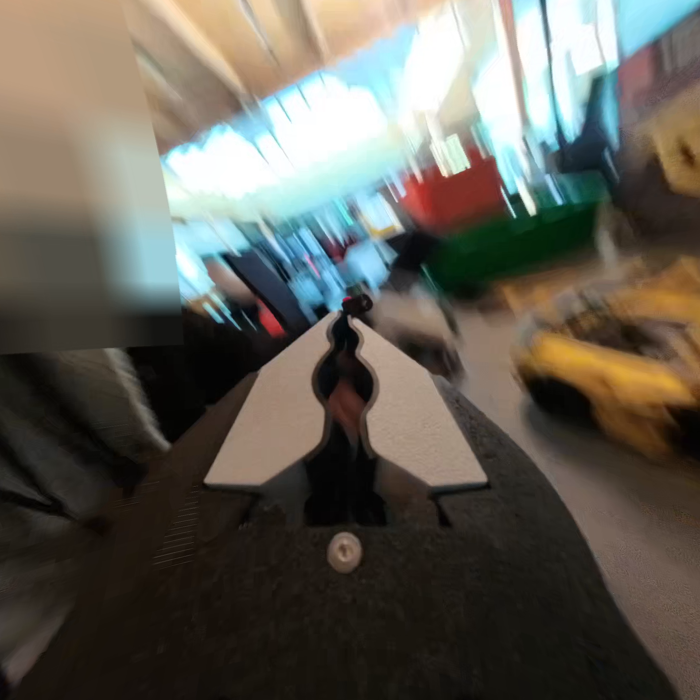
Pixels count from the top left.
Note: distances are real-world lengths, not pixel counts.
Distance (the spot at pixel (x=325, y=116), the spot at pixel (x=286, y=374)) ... 5526 mm.
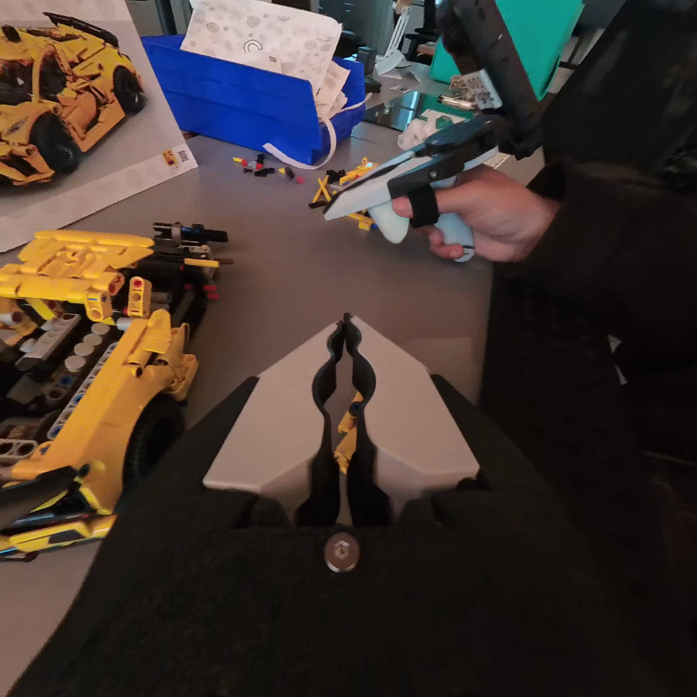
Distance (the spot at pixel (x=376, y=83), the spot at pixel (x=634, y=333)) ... 961 mm.
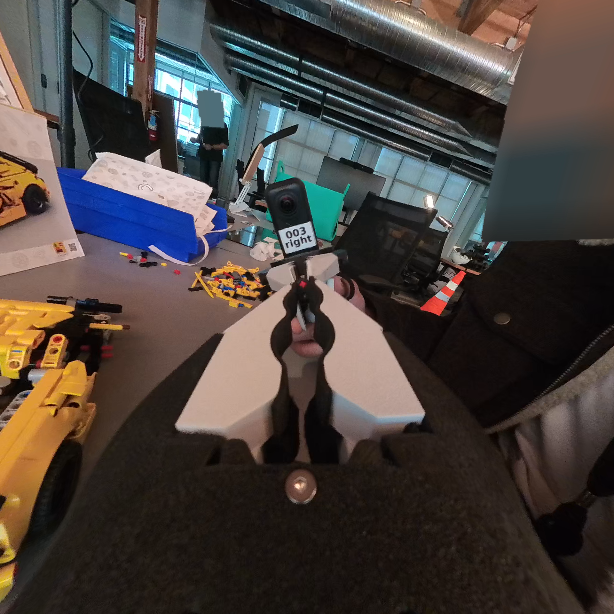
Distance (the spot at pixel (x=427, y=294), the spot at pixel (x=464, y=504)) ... 4318 mm.
